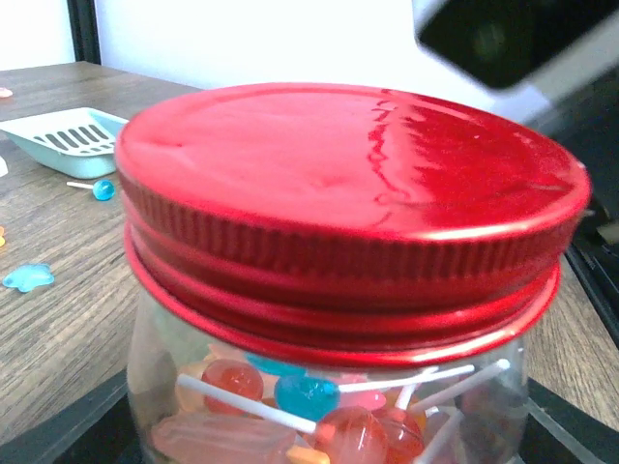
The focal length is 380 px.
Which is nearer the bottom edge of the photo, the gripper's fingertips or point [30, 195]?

the gripper's fingertips

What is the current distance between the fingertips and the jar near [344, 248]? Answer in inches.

2.6

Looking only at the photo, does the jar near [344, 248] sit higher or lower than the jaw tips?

higher

